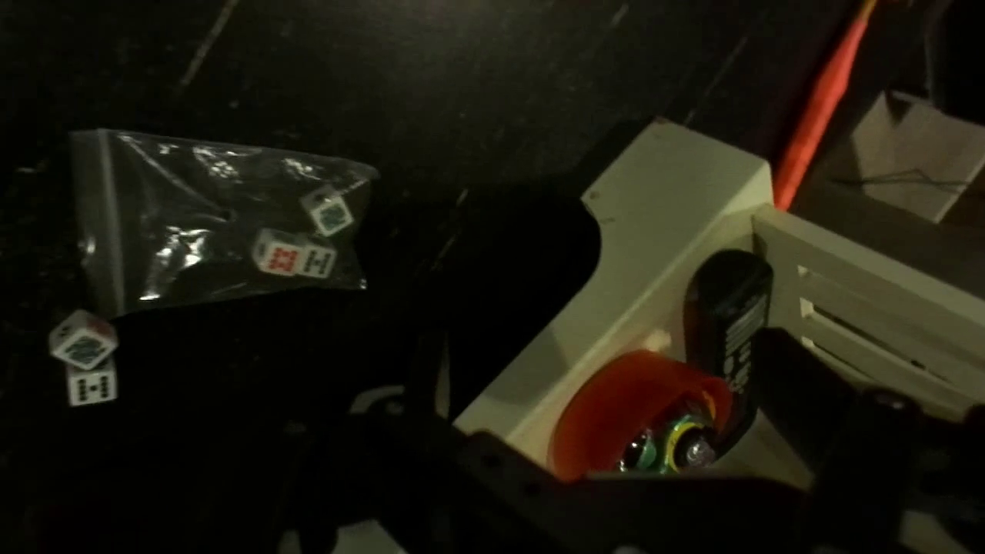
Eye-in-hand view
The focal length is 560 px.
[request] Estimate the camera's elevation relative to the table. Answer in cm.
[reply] 24.7 centimetres.
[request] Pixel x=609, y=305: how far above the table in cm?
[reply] 7.7 centimetres.
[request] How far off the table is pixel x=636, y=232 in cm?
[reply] 5.5 centimetres.
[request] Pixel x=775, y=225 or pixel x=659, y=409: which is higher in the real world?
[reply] Pixel x=659, y=409.
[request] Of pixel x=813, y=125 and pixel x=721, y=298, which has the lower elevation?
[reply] Pixel x=813, y=125.
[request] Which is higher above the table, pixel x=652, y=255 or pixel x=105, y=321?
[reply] Pixel x=652, y=255.
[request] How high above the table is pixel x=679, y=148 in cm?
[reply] 3.2 centimetres.
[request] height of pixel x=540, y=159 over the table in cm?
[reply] 0.0 centimetres.
